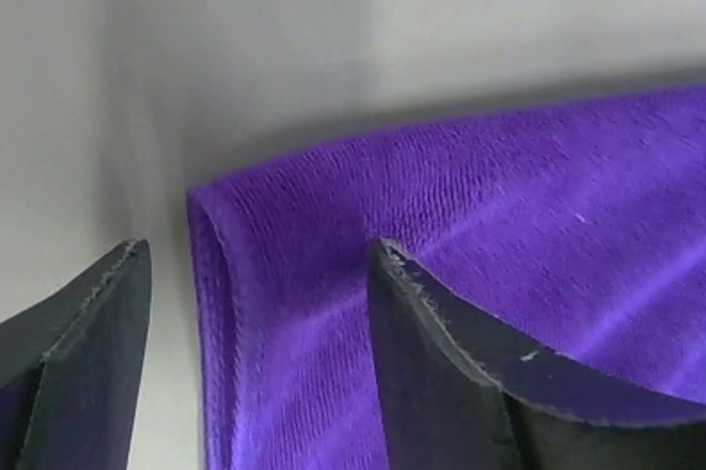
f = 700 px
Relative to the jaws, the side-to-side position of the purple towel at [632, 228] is 10 centimeters right.
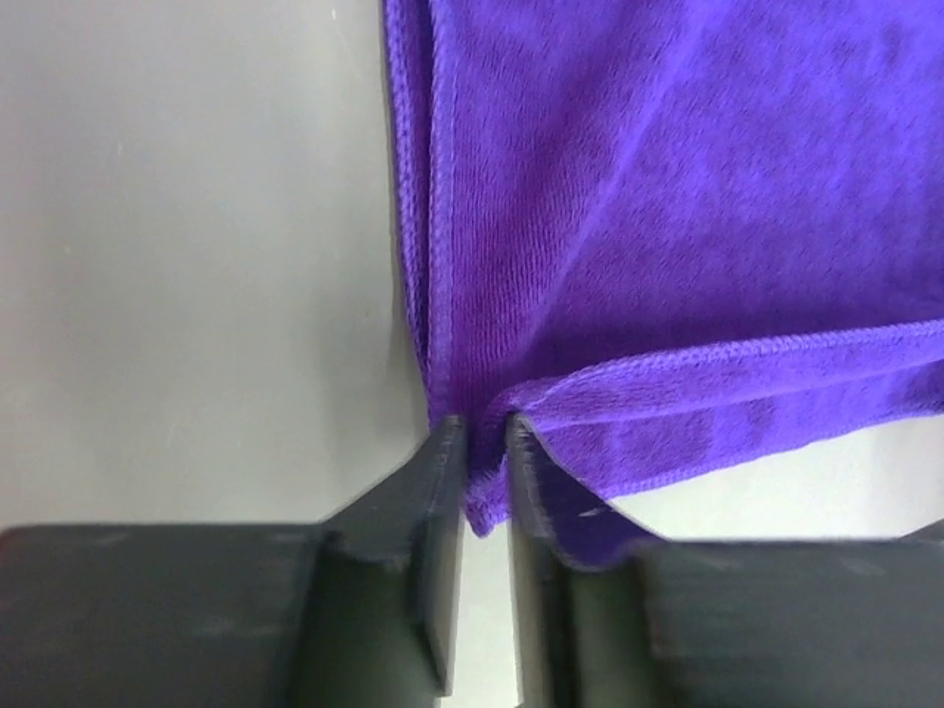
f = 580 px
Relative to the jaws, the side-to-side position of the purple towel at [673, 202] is 6 centimeters right.
